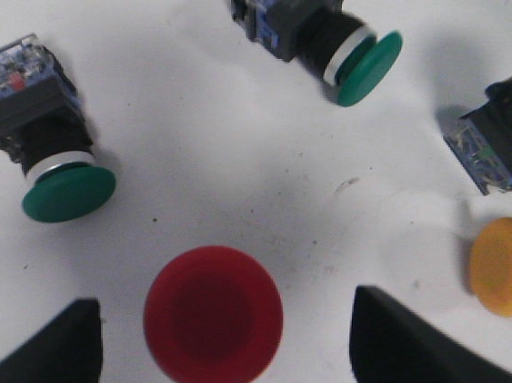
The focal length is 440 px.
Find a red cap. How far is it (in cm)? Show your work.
Pixel: (214, 318)
Opposite edges: (144, 319), (282, 319)
Apparent span = 282 - 144 = 138 px
Physical span: about 4.1 cm
Distance = focal length * physical span / apparent span = 440 * 4.1 / 138 = 13.1 cm
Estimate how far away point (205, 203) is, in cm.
21.0
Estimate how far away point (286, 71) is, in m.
0.230
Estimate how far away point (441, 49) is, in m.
0.230
